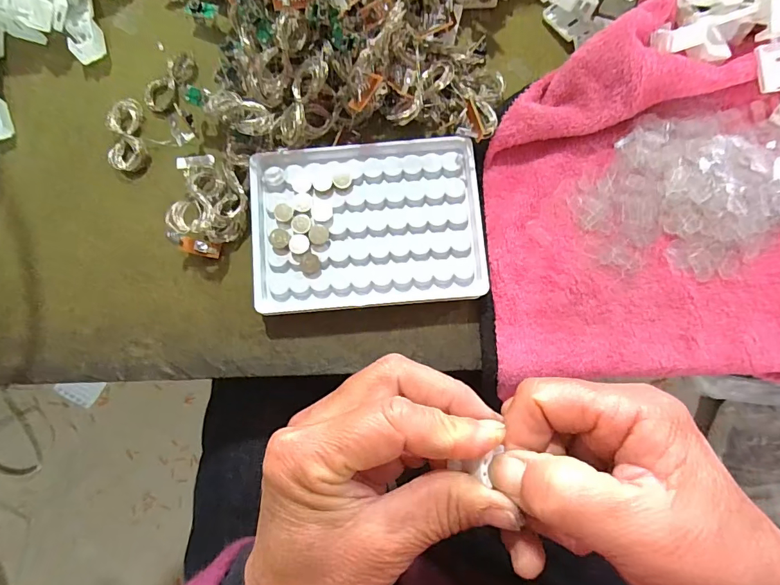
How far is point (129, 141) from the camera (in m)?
0.269
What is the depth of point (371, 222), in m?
0.246
